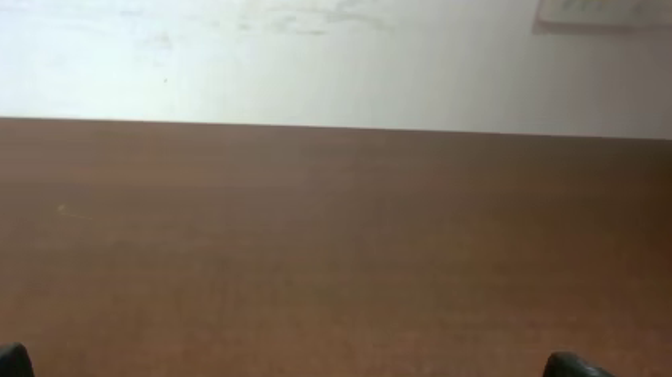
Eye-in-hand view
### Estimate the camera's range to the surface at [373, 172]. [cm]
54.6

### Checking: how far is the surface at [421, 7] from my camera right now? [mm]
580

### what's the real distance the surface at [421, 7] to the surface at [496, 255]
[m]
0.295

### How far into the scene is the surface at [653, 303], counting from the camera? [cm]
40.6

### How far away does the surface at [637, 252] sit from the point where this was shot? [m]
0.464

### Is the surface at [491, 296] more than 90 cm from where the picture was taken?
No

